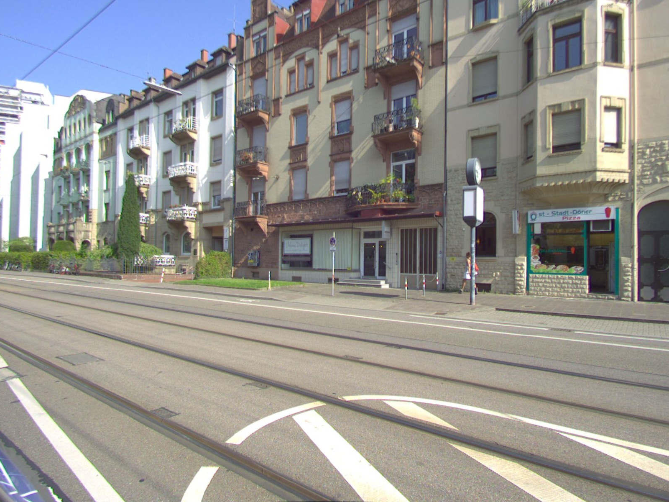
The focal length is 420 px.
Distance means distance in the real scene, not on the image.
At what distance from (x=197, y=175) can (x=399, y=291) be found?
67.1 ft

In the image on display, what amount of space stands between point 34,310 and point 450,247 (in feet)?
53.5

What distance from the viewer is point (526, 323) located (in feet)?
39.2

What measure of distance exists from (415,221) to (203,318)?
13.2 m

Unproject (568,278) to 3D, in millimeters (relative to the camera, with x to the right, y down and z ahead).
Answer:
(9241, 1068, 16658)

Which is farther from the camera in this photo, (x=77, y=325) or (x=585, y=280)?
(x=585, y=280)

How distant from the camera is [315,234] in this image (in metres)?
25.4

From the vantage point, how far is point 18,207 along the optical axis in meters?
69.2

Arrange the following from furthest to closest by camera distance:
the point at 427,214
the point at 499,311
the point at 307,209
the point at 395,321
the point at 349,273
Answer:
1. the point at 307,209
2. the point at 349,273
3. the point at 427,214
4. the point at 499,311
5. the point at 395,321

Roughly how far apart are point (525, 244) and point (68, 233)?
46777mm

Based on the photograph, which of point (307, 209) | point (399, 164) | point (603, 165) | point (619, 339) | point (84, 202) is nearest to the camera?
point (619, 339)

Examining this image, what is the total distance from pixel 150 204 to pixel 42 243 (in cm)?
3423

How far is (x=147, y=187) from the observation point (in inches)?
1498

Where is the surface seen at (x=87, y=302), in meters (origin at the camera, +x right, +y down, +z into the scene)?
(-8.47, 1.72, 14.11)

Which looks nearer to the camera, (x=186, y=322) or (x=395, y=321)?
(x=186, y=322)

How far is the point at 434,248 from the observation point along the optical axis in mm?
20702

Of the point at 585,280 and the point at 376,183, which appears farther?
the point at 376,183

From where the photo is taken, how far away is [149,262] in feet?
111

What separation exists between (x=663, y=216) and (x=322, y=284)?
52.8 ft

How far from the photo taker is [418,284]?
21172mm

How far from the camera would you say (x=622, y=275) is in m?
15.6

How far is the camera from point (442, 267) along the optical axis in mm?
20130

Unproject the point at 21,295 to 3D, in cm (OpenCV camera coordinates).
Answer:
(-1269, 176, 1664)
